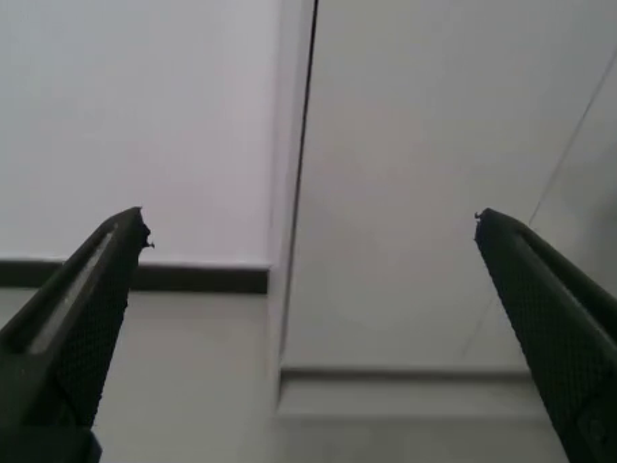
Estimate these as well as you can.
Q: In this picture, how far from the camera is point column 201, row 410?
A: The distance from the camera to point column 201, row 410 is 69.6 centimetres.
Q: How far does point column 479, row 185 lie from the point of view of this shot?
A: In camera coordinates, point column 479, row 185 has a depth of 46.8 centimetres.
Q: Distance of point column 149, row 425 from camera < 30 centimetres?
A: no
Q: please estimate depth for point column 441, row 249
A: From the viewpoint of this photo, point column 441, row 249 is 51.3 centimetres away.
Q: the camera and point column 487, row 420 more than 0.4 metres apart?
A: yes
